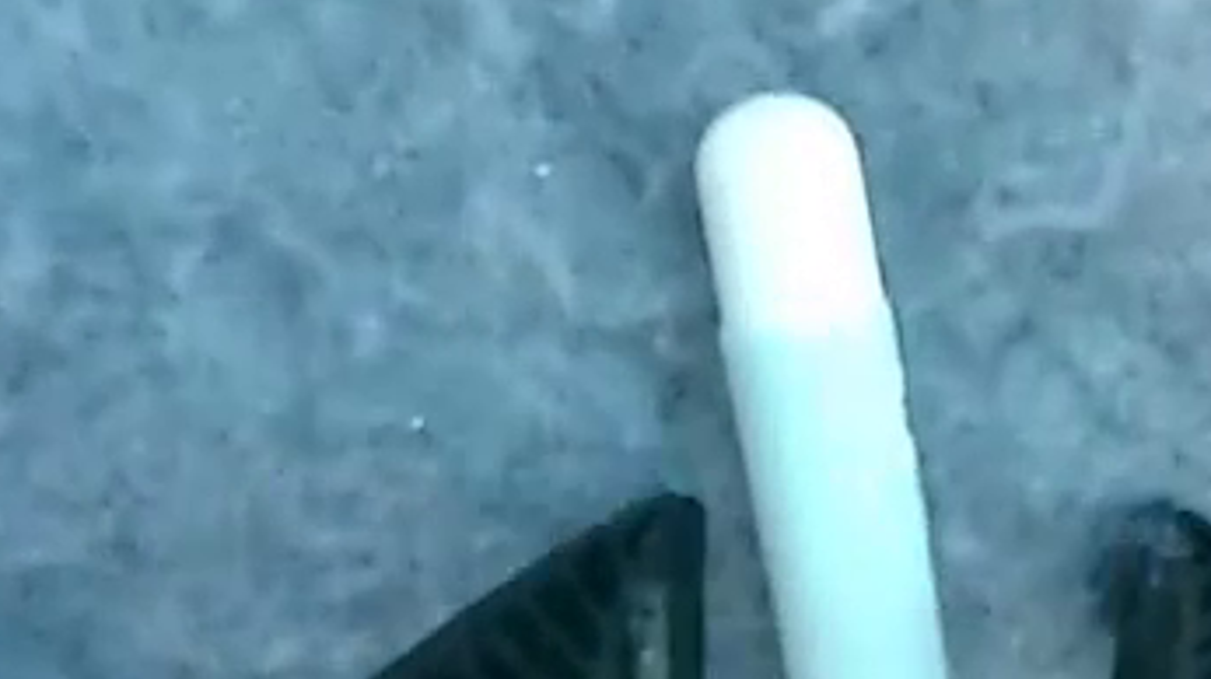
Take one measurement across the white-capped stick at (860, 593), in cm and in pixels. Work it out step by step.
Real size ≈ 1.2 cm
Edges: (773, 607), (936, 582)
Size in the image = sqrt((936 - 773)^2 + (607 - 582)^2) = 165 px
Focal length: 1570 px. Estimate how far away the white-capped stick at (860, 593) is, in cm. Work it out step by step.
Distance = focal length * real size / size in the image = 1570 * 1.2 / 165 = 11.4 cm
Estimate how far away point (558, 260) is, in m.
0.113
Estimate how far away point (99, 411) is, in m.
0.116
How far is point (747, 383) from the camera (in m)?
0.111
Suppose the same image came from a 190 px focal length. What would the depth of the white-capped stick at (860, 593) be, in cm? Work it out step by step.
Distance = focal length * real size / size in the image = 190 * 1.2 / 165 = 1.4 cm
